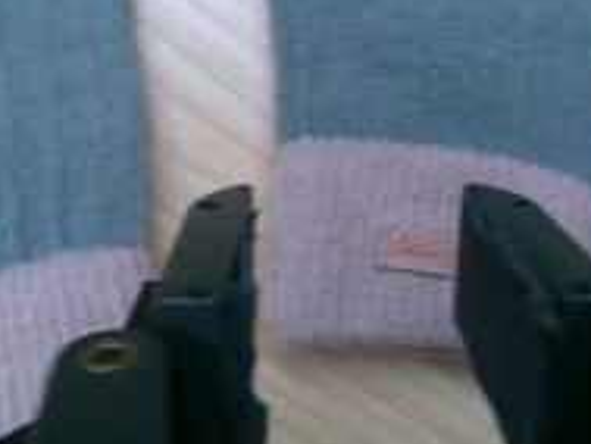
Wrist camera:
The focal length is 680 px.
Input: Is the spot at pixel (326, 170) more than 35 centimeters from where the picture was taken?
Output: No.
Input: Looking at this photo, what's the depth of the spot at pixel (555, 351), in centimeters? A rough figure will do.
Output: 7
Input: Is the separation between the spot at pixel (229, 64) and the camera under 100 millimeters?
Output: No.
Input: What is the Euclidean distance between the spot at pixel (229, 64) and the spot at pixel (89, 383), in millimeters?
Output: 144
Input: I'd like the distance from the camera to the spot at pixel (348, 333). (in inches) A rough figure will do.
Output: 7
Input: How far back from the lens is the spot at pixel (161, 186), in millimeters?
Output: 188
